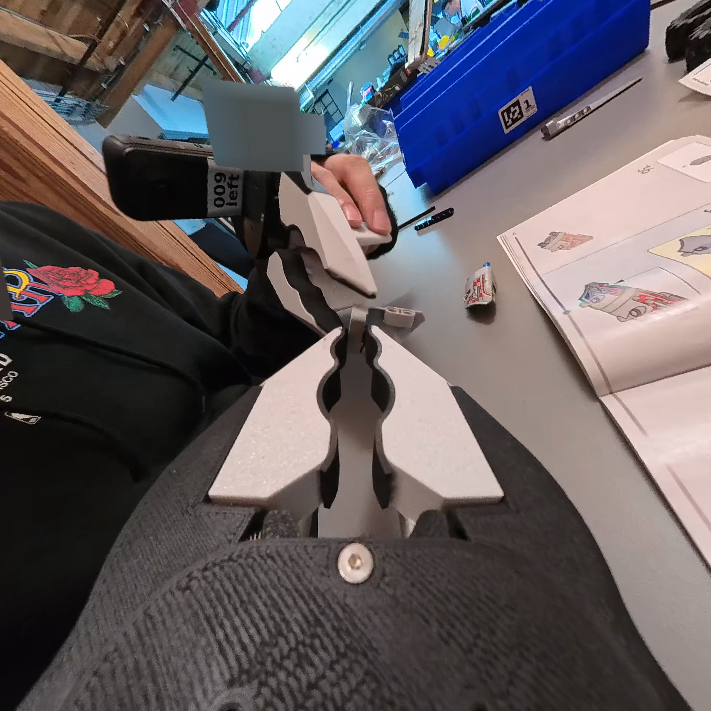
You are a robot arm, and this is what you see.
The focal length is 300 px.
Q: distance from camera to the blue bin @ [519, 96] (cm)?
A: About 36.8 cm from the camera.
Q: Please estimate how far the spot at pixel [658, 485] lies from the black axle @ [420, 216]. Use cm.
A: Roughly 40.7 cm.
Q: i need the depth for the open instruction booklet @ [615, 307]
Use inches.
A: Close to 5.5 in.
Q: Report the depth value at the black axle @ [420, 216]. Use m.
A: About 0.429 m from the camera.
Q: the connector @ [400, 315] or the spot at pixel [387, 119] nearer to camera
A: It looks like the connector @ [400, 315] is nearer.
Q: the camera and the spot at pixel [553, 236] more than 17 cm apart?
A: yes
